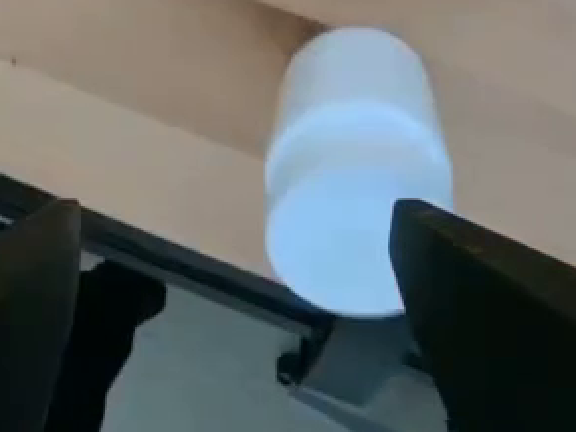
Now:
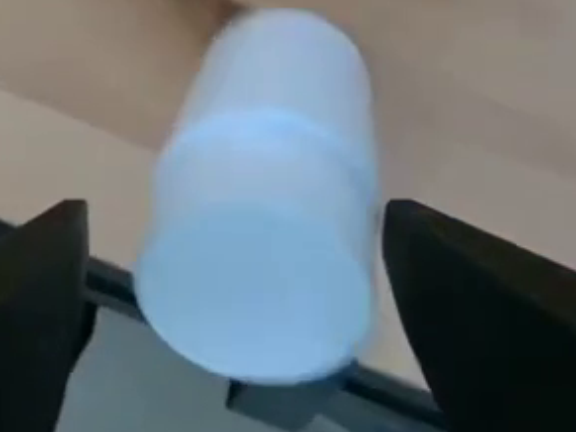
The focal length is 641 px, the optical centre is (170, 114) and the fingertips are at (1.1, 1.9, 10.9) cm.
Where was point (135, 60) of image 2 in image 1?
[229, 75]
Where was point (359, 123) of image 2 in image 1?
[431, 113]
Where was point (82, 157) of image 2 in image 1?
[184, 162]
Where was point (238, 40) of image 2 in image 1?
[321, 53]
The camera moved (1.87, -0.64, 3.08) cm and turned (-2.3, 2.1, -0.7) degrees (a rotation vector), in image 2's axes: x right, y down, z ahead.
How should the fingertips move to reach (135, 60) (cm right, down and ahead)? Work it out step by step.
Same point in image 1: (229, 75)
Lens distortion: small
Corrected for the turn = (229, 75) rotated by (2.3, -2.1, 0.7) degrees = (206, 50)
Parallax in x = 206 − 135 = 71 px
Pixels from centre = 206 − 170 = 36 px
Depth = (focal length × move right − pixels from centre × move ahead) ÷ parallax = (641 × 1.87 − 36 × 3.08) ÷ 71 = (1198.67 − 110.88) ÷ 71 = 1087.79 ÷ 71 = 15.3 cm
Right of the camera = (x − centre x) × depth ÷ focal length = (135 − 170) × 15.3 ÷ 641 = -0.8 cm
Down from the camera = (y − centre y) × depth ÷ focal length = (60 − 114) × 15.3 ÷ 641 = -1.3 cm
From the fingertips = (right, down, depth) − fingertips = (-0.8, -1.3, 15.3) − (1.1, 1.9, 10.9) = (-1.9, -3.2, 4.4) cm
Would the fingertips close on that exact spot? no
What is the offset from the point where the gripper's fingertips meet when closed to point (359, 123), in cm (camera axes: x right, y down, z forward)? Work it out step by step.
Same point in image 1: (431, 113)
Lens distortion: small
Corrected for the turn = (431, 113) rotated by (2.3, -2.1, 0.7) degrees = (404, 90)
Parallax in x = 404 − 359 = 45 px
Pixels from centre = 404 − 170 = 234 px
Depth = (focal length × move right − pixels from centre × move ahead) ÷ parallax = (641 × 1.87 − 234 × 3.08) ÷ 45 = (1198.67 − 720.72) ÷ 45 = 477.95 ÷ 45 = 10.6 cm
Right of the camera = (x − centre x) × depth ÷ focal length = (359 − 170) × 10.6 ÷ 641 = 3.1 cm
Down from the camera = (y − centre y) × depth ÷ focal length = (123 − 114) × 10.6 ÷ 641 = 0.1 cm
From the fingertips = (right, down, depth) − fingertips = (3.1, 0.1, 10.6) − (1.1, 1.9, 10.9) = (2.0, -1.8, -0.3) cm
Would the fingertips close on that exact spot? maybe
